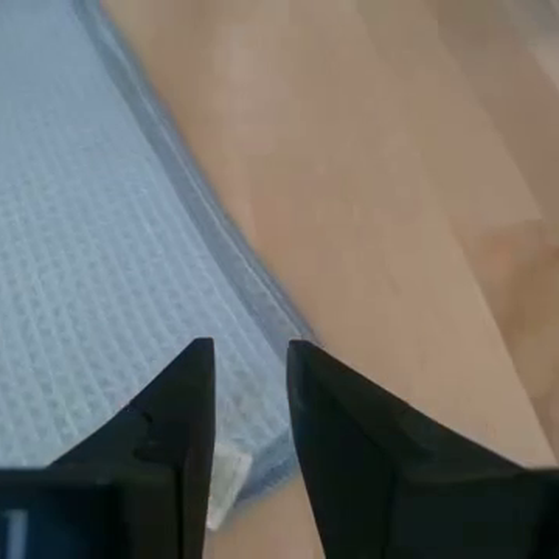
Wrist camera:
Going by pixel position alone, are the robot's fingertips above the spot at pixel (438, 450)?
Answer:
yes
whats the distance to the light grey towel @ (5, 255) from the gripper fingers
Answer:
about 16.5 cm
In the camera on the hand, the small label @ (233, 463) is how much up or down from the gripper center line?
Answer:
down by 6.9 cm
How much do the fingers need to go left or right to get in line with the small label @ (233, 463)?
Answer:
left by 0.4 cm
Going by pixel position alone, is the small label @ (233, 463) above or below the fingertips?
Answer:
below
